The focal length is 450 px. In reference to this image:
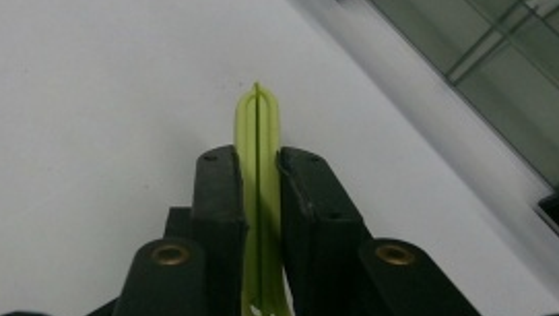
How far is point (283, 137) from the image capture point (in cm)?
14.6

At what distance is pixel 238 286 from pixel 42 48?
0.384ft

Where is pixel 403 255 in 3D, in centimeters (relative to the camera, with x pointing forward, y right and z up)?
(7.2, 1.9, -1.5)

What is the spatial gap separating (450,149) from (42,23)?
14.4cm

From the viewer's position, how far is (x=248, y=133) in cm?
8.8

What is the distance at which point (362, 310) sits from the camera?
0.233 ft

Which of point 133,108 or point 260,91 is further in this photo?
point 133,108

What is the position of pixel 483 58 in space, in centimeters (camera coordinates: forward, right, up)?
(14.3, 6.0, 3.0)

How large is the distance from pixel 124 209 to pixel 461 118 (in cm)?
11.4

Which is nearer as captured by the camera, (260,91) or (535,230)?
(260,91)

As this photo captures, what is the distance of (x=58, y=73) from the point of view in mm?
141

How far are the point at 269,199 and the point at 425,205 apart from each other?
73 millimetres

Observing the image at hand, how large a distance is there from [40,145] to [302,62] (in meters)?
0.090

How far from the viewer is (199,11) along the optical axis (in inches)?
6.19

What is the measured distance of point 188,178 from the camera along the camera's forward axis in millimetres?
136

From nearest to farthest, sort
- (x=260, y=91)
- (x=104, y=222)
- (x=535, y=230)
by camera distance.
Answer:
(x=260, y=91) → (x=104, y=222) → (x=535, y=230)

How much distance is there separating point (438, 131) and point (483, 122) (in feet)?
0.054

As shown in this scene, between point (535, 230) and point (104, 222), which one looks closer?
point (104, 222)

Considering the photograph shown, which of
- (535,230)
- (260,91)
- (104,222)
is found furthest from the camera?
(535,230)

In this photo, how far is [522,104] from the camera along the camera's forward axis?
14.2cm

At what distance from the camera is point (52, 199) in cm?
12.6

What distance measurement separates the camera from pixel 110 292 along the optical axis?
0.396 feet

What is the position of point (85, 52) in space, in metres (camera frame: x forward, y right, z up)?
(0.145, -0.066, 0.036)
